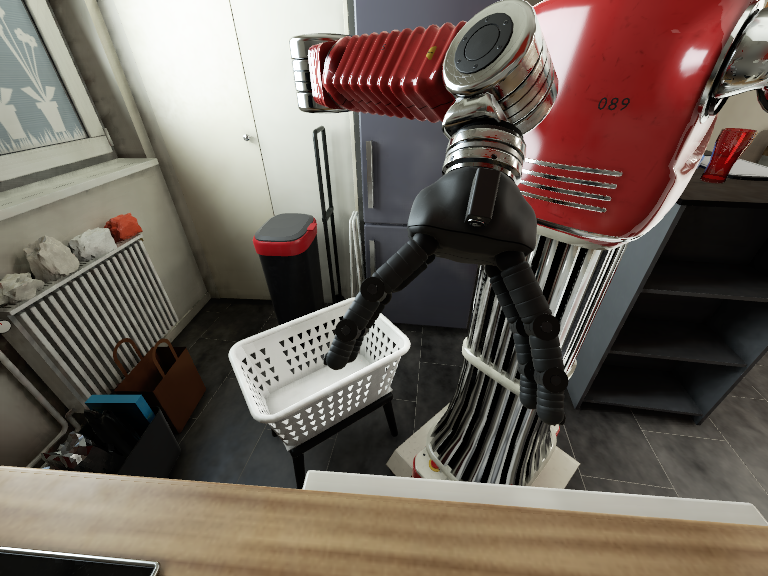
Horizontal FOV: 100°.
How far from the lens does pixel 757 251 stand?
1.227m

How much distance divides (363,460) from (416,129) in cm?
139.6

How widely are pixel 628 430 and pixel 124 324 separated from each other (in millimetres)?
2289

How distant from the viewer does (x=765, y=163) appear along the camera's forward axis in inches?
78.66

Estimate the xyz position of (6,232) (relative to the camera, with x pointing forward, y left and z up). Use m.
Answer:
(1.112, 1.307, 0.192)

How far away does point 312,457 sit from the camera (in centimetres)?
132.7

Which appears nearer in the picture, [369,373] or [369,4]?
[369,373]

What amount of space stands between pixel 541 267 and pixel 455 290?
1.151 m

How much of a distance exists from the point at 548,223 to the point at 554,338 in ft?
1.429

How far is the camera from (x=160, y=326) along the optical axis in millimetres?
1657

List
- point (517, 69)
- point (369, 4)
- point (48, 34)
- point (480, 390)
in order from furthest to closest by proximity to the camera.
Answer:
point (48, 34)
point (369, 4)
point (480, 390)
point (517, 69)

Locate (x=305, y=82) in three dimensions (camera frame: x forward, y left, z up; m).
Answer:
(0.454, 0.111, 0.290)

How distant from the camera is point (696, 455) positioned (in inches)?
51.99

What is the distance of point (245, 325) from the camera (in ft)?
6.652

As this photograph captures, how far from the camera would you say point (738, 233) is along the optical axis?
120.3cm

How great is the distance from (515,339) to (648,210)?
15.97 inches

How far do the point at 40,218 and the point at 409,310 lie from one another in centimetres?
165.0

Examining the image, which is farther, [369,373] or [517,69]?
[369,373]

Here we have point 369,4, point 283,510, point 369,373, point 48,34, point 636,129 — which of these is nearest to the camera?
point 283,510

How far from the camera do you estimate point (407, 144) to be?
1.397 meters

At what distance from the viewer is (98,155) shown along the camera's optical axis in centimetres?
155.0

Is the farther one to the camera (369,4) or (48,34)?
(48,34)

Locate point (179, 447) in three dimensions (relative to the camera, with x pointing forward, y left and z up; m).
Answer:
(1.340, 0.853, -0.666)
